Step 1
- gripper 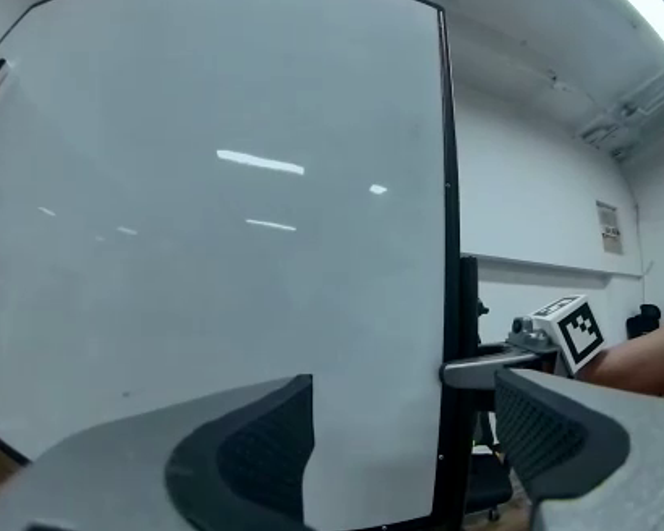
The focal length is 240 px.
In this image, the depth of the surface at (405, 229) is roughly 27 cm.
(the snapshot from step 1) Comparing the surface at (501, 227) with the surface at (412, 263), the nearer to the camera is the surface at (412, 263).
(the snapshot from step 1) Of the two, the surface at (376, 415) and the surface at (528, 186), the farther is the surface at (528, 186).
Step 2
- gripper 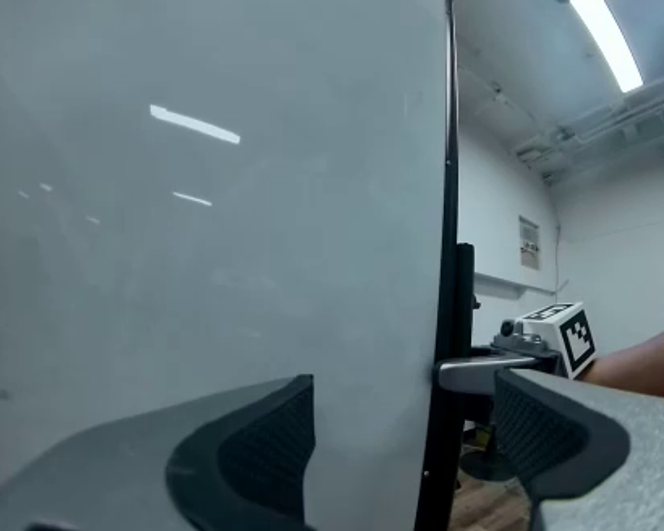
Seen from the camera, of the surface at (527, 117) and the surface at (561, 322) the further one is the surface at (527, 117).
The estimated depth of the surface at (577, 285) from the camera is 201 cm.
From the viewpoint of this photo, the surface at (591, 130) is 146 cm away.
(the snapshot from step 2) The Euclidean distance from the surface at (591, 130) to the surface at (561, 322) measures 322 cm.
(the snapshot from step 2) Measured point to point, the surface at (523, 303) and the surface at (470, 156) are 170 cm apart.
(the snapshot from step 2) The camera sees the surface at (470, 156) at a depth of 197 cm.
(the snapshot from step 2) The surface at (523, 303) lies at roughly 209 cm from the camera.
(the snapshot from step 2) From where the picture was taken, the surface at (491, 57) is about 149 cm away.
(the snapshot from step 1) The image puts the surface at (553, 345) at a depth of 19 cm.
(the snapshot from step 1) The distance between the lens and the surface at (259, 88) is 21 cm.
